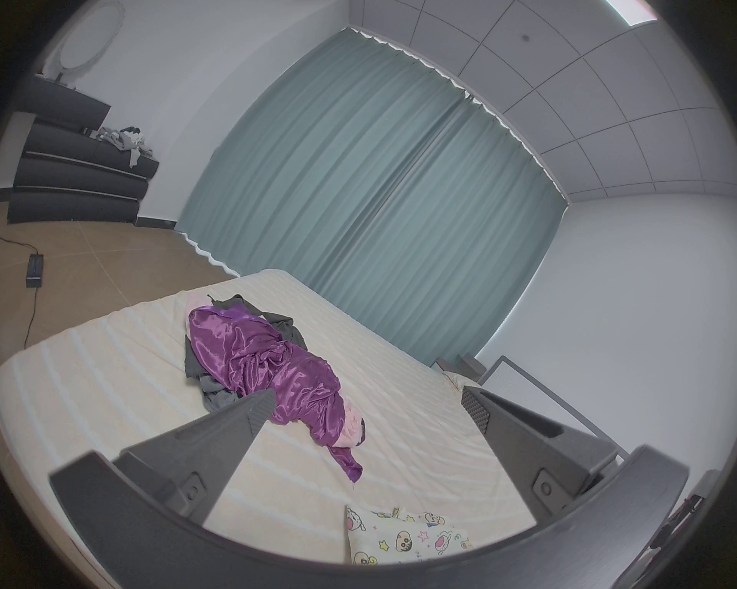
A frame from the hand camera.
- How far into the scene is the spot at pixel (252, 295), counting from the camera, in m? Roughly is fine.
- 0.73 m.
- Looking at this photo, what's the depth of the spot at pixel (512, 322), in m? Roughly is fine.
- 1.74 m.
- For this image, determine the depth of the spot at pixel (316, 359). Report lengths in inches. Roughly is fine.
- 22 in.
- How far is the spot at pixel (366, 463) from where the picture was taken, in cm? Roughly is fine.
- 38 cm.
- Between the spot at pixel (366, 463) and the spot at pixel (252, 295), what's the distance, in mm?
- 696 mm.
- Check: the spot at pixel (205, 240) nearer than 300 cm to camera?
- Yes.
